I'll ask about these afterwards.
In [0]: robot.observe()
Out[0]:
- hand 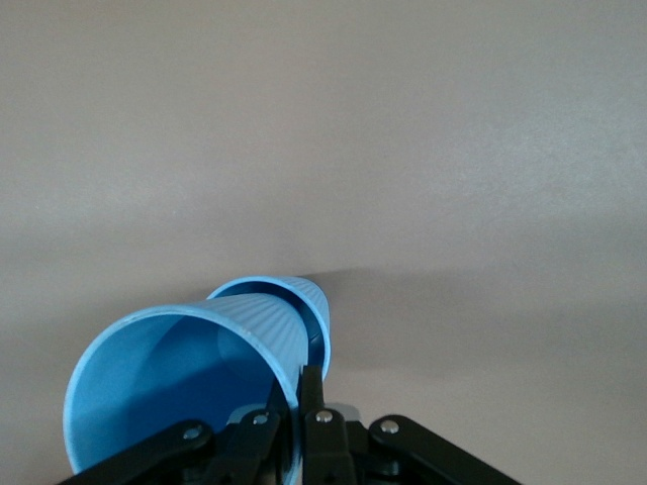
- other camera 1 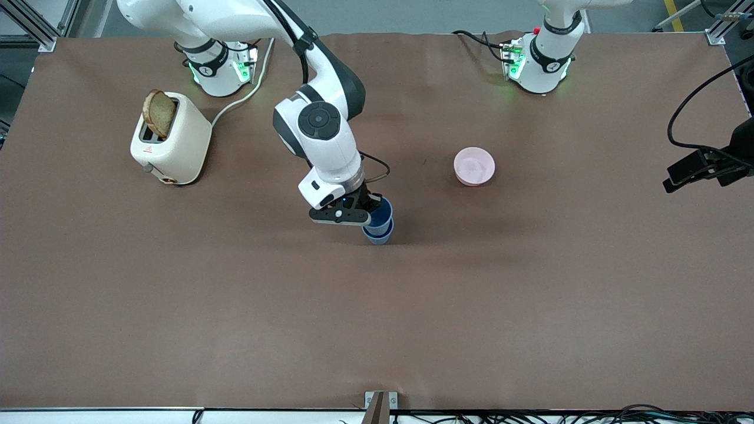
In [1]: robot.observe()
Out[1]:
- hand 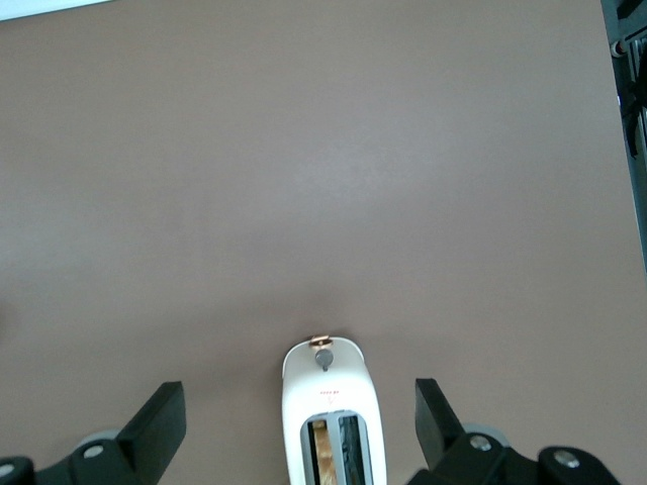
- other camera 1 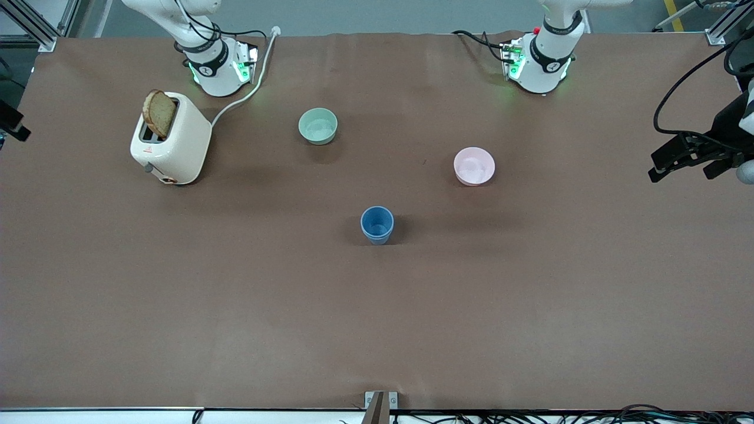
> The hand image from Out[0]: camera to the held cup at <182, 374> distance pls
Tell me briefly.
20.1 centimeters or so.
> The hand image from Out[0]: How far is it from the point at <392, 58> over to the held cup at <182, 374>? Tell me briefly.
Close to 27.0 centimeters.
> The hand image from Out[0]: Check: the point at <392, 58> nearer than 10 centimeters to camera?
no
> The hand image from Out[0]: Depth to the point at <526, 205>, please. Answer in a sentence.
The point at <526, 205> sits about 30.1 centimeters away.
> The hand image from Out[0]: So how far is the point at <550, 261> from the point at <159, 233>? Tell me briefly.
Looks like 32.2 centimeters.
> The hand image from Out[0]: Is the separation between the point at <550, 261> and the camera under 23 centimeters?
no
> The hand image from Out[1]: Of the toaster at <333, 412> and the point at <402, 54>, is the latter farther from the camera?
yes
